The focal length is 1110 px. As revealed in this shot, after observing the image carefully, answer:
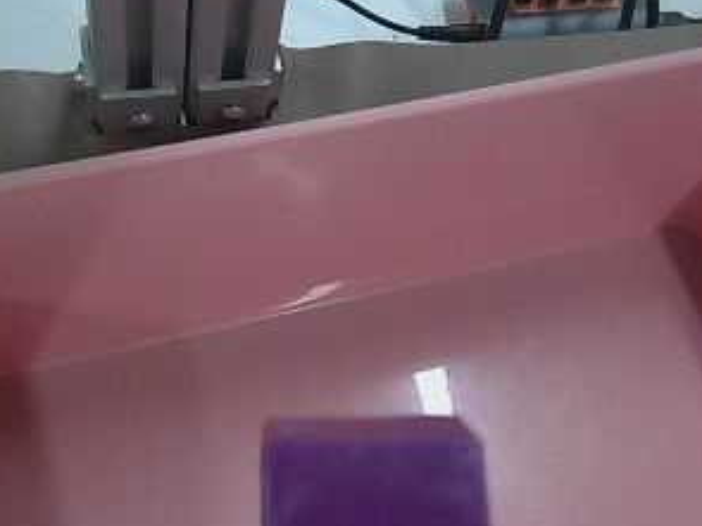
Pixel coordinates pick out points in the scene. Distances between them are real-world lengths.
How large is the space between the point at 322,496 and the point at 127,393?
0.219 metres

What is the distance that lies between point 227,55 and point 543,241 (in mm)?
128

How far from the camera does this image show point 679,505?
36.6 centimetres

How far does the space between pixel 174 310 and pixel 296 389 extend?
48 millimetres

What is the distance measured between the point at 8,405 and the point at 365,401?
0.375 ft

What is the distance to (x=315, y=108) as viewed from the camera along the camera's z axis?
1.358ft

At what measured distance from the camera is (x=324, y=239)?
34.2cm

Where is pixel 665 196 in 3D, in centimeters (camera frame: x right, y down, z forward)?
(11.1, -2.4, 39.6)

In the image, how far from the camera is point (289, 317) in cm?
37.5

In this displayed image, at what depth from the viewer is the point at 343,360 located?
0.370m

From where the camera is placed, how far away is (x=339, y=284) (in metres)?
0.371

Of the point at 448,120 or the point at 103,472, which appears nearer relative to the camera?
the point at 448,120

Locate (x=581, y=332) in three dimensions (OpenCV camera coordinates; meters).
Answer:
(0.081, 0.024, 0.390)

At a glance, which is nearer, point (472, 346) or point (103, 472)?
point (103, 472)

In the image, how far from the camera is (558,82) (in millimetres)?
311

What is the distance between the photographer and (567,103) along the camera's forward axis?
0.319 meters

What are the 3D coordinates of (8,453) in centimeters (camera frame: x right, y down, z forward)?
(-10.6, 5.9, 33.7)

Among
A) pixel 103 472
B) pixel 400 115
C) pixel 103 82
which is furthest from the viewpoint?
pixel 103 82

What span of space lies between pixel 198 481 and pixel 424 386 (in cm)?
8.2

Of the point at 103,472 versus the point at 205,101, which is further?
the point at 205,101

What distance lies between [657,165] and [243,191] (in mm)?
150

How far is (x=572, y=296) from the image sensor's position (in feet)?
1.301

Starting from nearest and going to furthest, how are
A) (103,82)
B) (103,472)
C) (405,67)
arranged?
(103,472) < (103,82) < (405,67)
